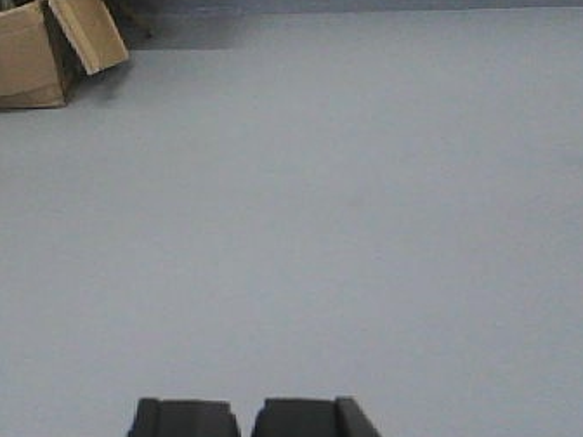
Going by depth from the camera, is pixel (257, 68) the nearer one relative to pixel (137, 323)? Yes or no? no
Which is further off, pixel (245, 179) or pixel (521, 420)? pixel (245, 179)
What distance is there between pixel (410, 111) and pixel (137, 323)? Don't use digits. ninety-three centimetres
